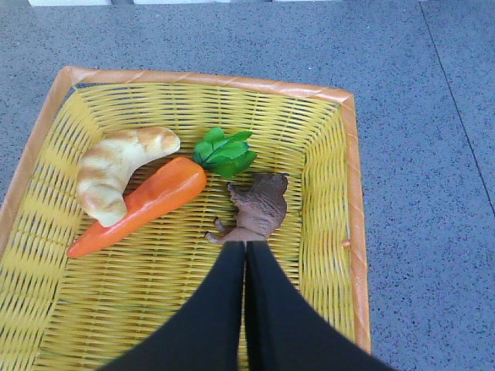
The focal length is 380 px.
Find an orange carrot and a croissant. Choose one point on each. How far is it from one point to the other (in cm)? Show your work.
Orange carrot: at (179, 181), depth ≈ 35.0 cm
Croissant: at (107, 166), depth ≈ 33.8 cm
Offset across the image ≈ 6.3 cm
Depth offset = 35.0 − 33.8 = 1.2 cm
Straight-line distance = √(offset across the image² + depth offset²) = √(6.3² + 1.2²) = 6.4 cm
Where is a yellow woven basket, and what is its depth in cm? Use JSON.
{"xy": [73, 313], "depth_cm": 33.4}
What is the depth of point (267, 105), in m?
0.38
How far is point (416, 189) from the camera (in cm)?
40.7
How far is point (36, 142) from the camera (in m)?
0.33
